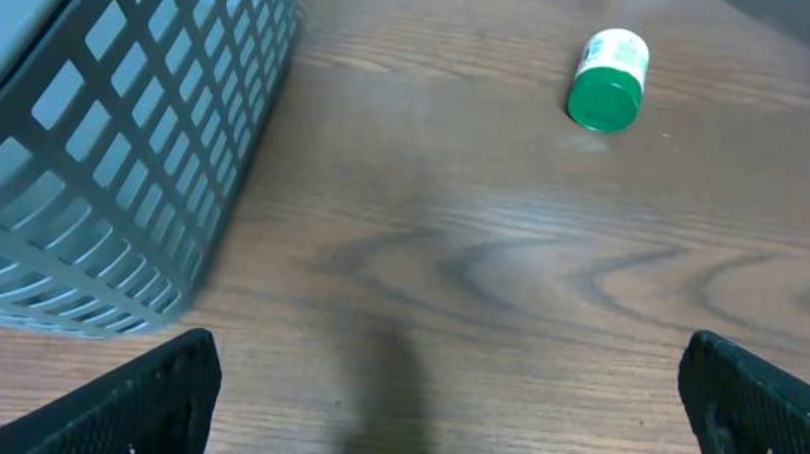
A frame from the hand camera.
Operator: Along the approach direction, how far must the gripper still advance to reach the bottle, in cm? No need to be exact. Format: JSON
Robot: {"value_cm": 38}
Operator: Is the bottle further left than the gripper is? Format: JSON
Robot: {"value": false}
